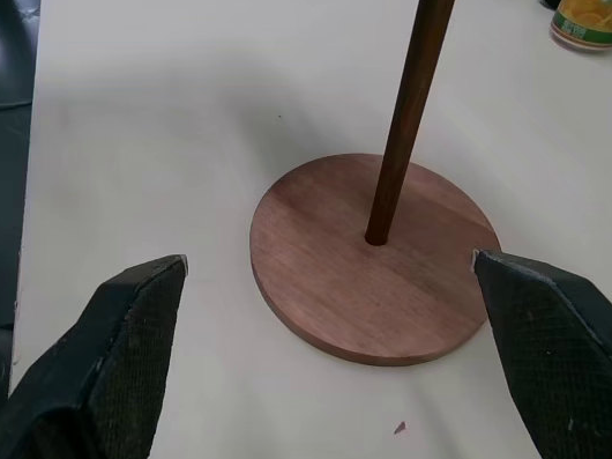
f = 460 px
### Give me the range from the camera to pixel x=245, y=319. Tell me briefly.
Somewhere near 0.227m.

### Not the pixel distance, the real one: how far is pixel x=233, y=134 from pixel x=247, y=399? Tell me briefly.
It's about 0.183m.

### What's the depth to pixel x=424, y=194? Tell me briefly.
It's roughly 0.279m from the lens.

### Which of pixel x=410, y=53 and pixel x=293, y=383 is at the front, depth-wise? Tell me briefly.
It looks like pixel x=410, y=53 is nearer.

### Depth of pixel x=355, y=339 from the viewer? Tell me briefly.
Pixel x=355, y=339 sits about 0.215m away.

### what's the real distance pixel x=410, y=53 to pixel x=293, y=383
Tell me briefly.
I'd say 0.149m.

